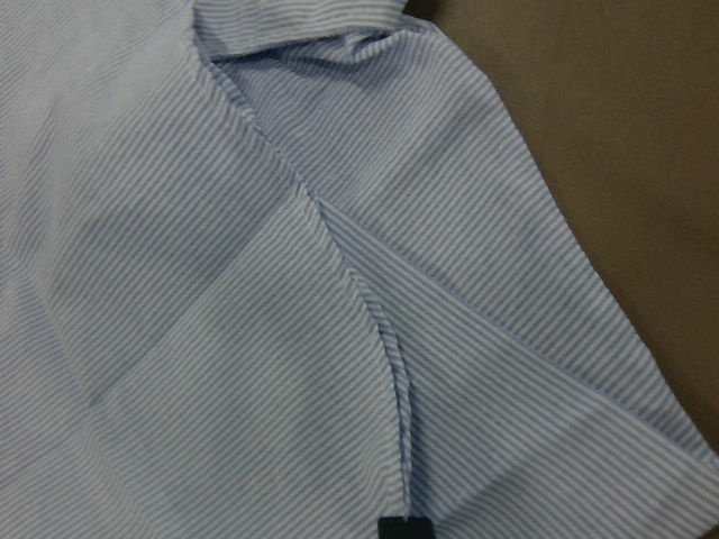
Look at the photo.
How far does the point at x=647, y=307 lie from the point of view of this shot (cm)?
16.1 cm.
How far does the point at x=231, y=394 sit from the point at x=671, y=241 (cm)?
15.7 cm.
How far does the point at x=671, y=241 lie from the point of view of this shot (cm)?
16.0 cm.
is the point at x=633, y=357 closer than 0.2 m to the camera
Yes.
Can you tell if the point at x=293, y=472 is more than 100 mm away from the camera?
Yes.
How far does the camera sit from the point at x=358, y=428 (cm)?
17.8 cm.
